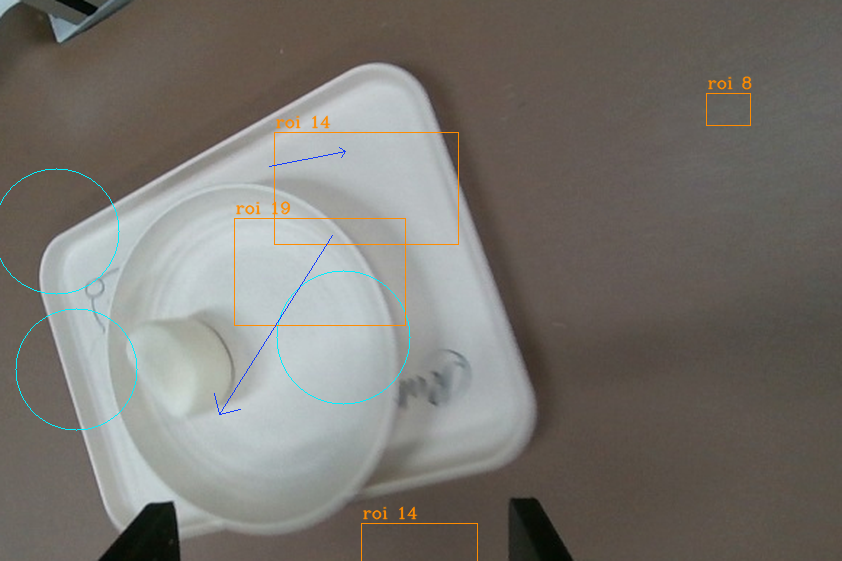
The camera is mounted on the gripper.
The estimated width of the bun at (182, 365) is 5 cm.
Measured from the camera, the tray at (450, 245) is 29 cm away.
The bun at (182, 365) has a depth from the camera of 30 cm.
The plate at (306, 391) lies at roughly 32 cm from the camera.
